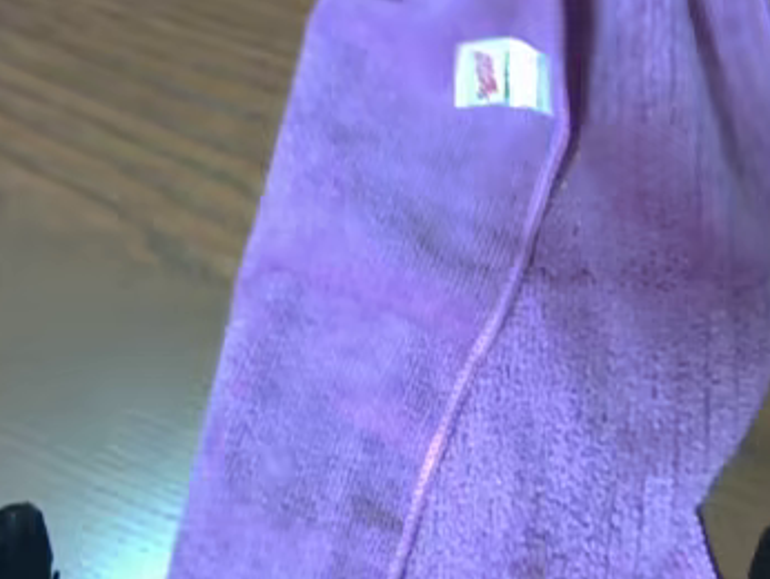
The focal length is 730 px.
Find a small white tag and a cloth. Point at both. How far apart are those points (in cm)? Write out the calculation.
Small white tag: at (504, 70), depth ≈ 25.1 cm
Cloth: at (528, 270), depth ≈ 24.4 cm
Offset in the image plane ≈ 7.0 cm
Depth offset = 25.1 - 24.4 = 0.7 cm
Total distance = sqrt(offset in the image plane^2 + depth offset^2) = sqrt(7.0^2 + 0.7^2) = 7.0 cm
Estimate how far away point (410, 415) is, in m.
0.242
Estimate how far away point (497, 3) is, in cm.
25.3
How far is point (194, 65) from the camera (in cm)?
27.1
